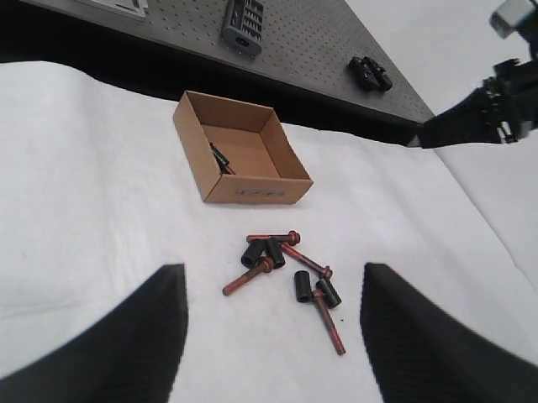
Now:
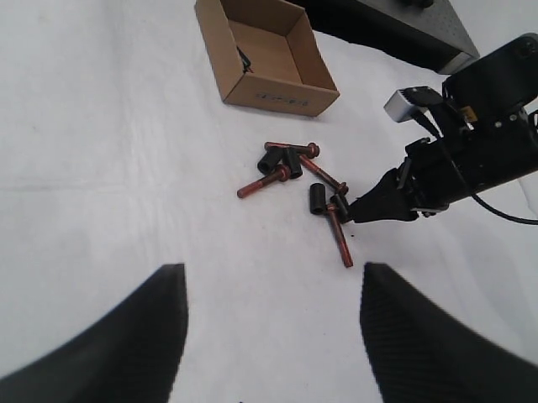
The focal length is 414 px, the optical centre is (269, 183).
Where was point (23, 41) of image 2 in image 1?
[12, 171]
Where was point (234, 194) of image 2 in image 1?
[219, 292]
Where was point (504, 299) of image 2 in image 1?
hidden
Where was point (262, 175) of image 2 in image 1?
[246, 269]
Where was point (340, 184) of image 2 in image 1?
[324, 268]
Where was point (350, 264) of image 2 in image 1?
[343, 351]
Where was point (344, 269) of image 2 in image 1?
[337, 357]
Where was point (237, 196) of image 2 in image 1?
[223, 293]
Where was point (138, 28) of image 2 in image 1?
[120, 145]
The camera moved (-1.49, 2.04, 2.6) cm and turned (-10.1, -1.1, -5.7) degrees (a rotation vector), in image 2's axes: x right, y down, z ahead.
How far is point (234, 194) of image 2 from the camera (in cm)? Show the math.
Match in image 1: (219, 292)
Lens distortion: small
With the camera's turn undone = (219, 292) rotated by (10.1, 1.1, 5.7) degrees = (222, 212)
Parallax in y = 212 - 194 = 18 px
Pixels from centre = 212 - 183 = 29 px
Depth = (focal length · move down - pixels from centre · move ahead) / parallax = (414 · 2.04 - 29 · 2.6) / 18 = (844.56 - 75.4) / 18 = 769.16 / 18 = 42.7 cm
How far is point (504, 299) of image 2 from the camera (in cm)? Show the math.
Match in image 1: hidden, so can't triangulate
Depth ≈ 63.1 cm
